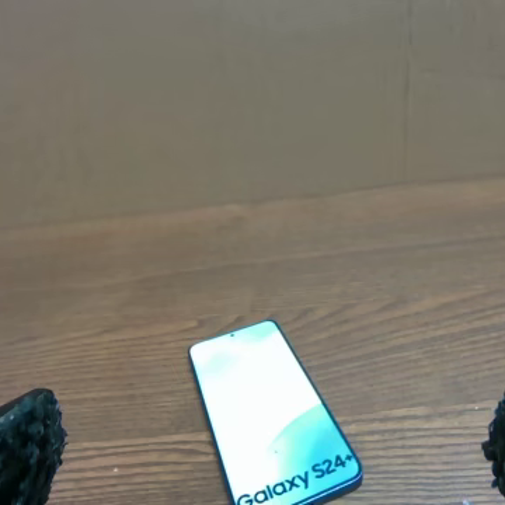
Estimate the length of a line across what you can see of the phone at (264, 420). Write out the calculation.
Physical span ≈ 7.3 cm
Edges: (214, 437), (323, 402)
Span in pixels = √((323 - 214)² + (437 - 402)²) = 114 px
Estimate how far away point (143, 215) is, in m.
0.628
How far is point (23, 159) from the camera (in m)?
0.592
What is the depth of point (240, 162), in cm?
60.2
